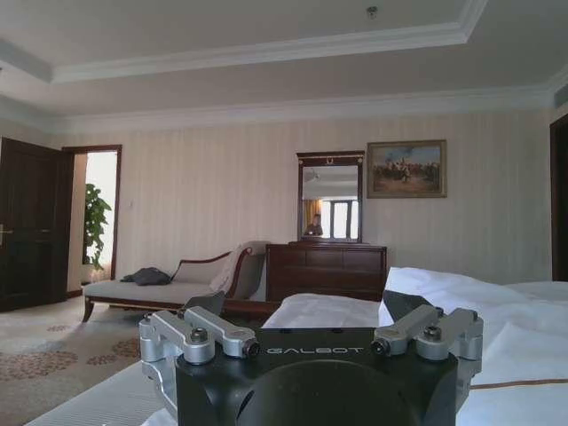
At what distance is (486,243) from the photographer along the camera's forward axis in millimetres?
3404

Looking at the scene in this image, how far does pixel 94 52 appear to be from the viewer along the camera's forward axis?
3152 millimetres

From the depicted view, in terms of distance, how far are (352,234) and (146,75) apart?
2.570 m

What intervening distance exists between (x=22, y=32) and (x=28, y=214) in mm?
2167

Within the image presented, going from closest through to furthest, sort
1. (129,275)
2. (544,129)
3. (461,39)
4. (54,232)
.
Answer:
(461,39)
(544,129)
(129,275)
(54,232)

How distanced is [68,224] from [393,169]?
414.7 cm

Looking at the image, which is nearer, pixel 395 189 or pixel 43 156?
pixel 395 189

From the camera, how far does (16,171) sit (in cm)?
404.1

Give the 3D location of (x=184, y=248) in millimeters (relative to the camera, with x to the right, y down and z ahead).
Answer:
(-1188, 378, 4131)

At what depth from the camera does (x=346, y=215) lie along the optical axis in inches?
145.70

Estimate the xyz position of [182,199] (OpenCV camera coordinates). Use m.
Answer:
(-1.223, -0.212, 4.182)

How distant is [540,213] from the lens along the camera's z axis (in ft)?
10.869

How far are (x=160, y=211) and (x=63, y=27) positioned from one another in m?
2.077

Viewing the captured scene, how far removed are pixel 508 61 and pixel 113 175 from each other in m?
4.599

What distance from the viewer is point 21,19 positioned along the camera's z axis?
269.4 cm

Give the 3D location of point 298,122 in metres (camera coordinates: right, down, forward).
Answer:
(0.156, -1.054, 3.919)

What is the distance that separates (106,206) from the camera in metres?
4.752

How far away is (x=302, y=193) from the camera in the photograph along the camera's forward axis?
149.73 inches

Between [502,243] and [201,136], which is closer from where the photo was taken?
[502,243]

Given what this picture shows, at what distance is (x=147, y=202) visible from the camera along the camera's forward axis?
428.1cm

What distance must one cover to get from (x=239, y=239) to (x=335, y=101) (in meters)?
1.867

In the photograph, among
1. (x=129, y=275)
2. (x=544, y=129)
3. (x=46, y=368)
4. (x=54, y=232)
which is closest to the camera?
(x=46, y=368)

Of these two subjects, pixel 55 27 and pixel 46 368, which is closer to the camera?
pixel 46 368
